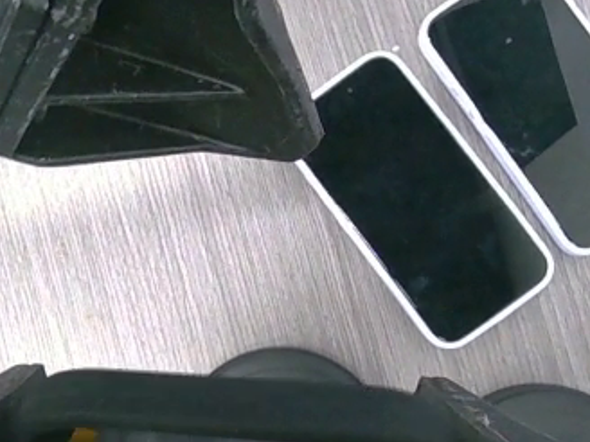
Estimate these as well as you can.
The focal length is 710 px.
Which lies at a shorter distance from the camera: pixel (x=159, y=424) or pixel (x=141, y=106)? Format: JSON
Answer:
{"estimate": "pixel (x=159, y=424)"}
Depth check: is pixel (x=461, y=295) in front of pixel (x=36, y=4) from the camera's point of view? Format: JSON
Answer:
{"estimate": false}
In this picture, how far from the camera is pixel (x=321, y=15) (inches)? Format: JSON
Answer:
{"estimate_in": 15.6}
Check whether the distance from the camera to pixel (x=384, y=200) exceeds 6.9 in. Format: JSON
Answer:
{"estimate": true}
How far off is pixel (x=54, y=17) from whoever took this picture (inches)? Format: JSON
Answer:
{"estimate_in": 4.2}
From pixel (x=54, y=17), how far is pixel (x=141, y=106) (inches)? Format: JSON
Answer:
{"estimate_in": 1.9}
